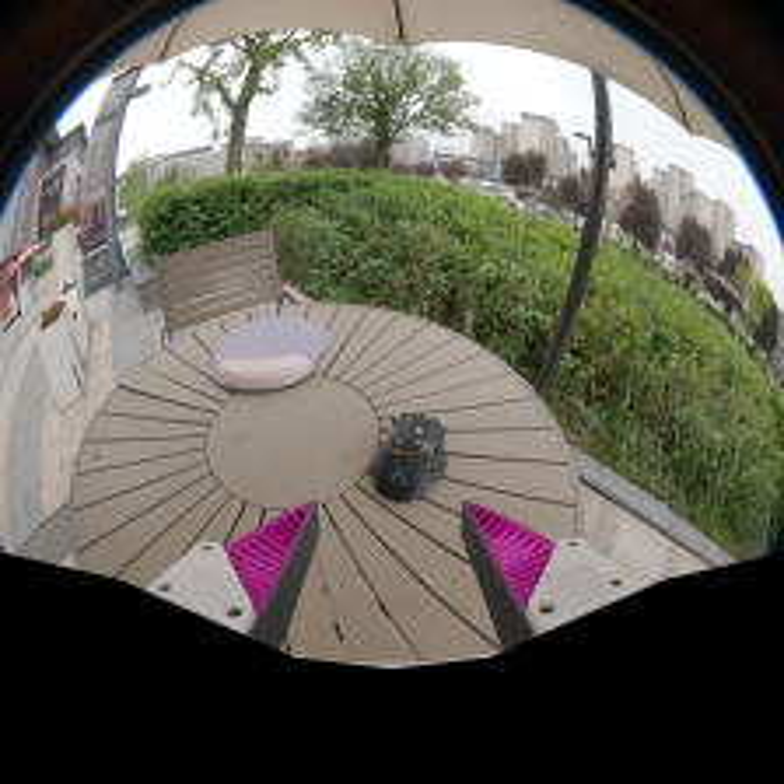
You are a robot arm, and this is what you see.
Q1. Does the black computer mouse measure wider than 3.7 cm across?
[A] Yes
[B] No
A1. A

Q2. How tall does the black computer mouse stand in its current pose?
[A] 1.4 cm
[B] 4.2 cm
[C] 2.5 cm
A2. B

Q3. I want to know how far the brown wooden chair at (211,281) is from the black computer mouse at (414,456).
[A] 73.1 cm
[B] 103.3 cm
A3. B

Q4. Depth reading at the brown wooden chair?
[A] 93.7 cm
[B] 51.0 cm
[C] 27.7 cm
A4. A

